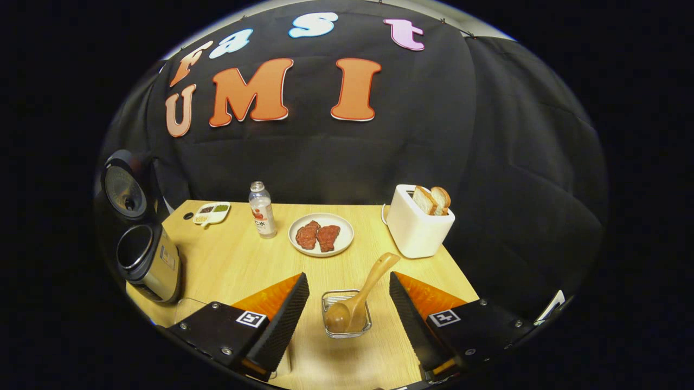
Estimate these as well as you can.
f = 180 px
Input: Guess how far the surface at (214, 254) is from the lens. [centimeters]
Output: 39.3
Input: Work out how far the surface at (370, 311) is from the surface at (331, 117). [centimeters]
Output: 68.6
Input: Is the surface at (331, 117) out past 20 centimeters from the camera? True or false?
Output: True.
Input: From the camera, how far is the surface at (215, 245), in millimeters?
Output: 428
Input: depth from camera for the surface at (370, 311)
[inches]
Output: 11.7
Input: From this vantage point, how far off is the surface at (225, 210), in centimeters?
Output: 58.8
